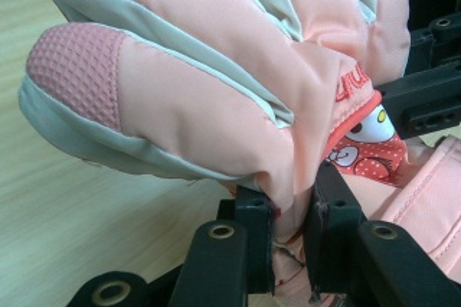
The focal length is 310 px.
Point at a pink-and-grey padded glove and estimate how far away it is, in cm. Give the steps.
Position in the image: (200, 90)
Opposite edges: (26, 69), (325, 156)
Size in pixels = √((325 − 26)² + (156 − 69)²) = 311 px
True size ≈ 7.6 cm
Depth = focal length × true size ÷ size in pixels = 310 × 7.6 ÷ 311 = 7.6 cm
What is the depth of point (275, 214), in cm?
9.0
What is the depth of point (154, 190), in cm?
22.1
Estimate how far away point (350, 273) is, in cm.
7.9
